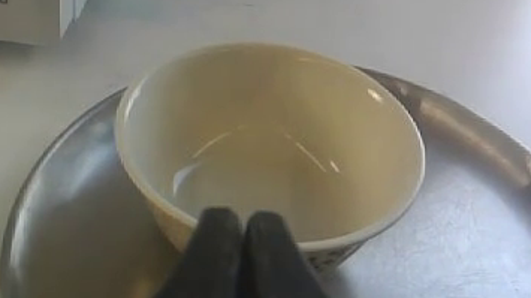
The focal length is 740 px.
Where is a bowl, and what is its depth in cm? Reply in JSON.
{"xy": [271, 135], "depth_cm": 37.5}
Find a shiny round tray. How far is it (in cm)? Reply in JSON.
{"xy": [500, 295], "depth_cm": 32.6}
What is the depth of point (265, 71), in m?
0.368
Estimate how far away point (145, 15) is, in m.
0.485
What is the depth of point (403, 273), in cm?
33.0
